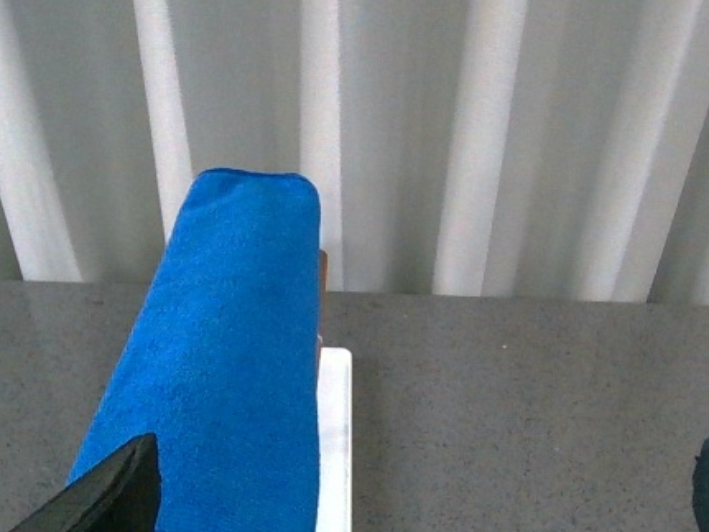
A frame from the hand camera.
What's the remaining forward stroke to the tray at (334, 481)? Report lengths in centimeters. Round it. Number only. 27
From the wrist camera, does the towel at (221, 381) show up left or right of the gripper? left
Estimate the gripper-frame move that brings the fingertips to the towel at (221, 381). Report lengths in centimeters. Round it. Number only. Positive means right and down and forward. -7, 11, 18
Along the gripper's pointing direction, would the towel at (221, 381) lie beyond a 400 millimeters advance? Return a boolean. False
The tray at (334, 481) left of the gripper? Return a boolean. True
